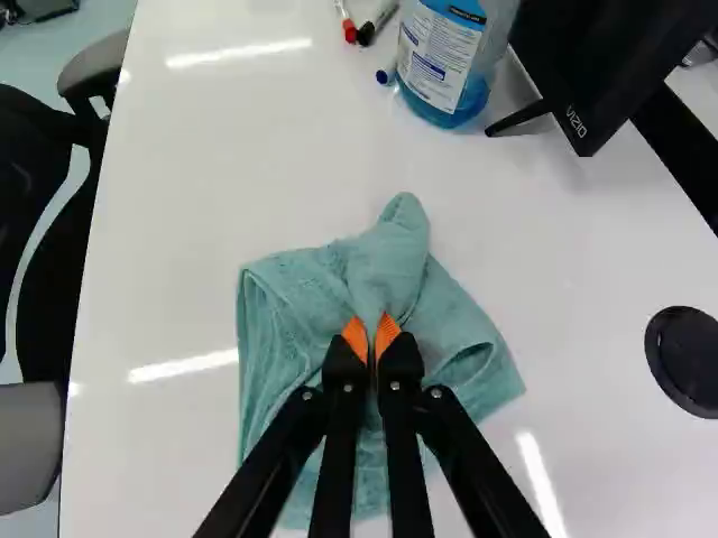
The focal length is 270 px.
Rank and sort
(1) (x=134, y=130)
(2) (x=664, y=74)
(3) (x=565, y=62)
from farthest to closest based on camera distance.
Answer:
(1) (x=134, y=130)
(3) (x=565, y=62)
(2) (x=664, y=74)

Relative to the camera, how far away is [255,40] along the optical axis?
1.144ft

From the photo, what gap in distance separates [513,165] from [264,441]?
0.31m

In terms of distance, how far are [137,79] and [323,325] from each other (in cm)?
40.6

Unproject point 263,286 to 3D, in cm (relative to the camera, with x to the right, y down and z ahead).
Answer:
(-7.7, 0.5, 19.5)

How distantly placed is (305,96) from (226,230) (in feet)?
0.62

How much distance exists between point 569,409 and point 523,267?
4.47 inches

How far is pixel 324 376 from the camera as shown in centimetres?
12.6

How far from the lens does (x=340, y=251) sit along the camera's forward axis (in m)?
0.20

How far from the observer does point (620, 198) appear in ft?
0.85

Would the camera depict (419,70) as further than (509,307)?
Yes

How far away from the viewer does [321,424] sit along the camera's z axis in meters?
0.12

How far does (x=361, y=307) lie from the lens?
0.17 metres

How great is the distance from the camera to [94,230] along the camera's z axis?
9.67 inches

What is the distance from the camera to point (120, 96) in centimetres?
31.2

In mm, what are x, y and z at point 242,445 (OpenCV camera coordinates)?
(-81, 107, 173)

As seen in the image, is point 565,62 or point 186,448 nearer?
point 186,448

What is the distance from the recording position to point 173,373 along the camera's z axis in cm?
20.0

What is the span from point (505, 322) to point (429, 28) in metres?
0.26

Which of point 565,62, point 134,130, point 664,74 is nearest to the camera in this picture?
point 664,74

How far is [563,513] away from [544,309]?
0.454 feet

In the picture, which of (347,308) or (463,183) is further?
(463,183)

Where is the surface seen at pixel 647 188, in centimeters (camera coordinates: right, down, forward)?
(28.3, -9.3, 26.5)
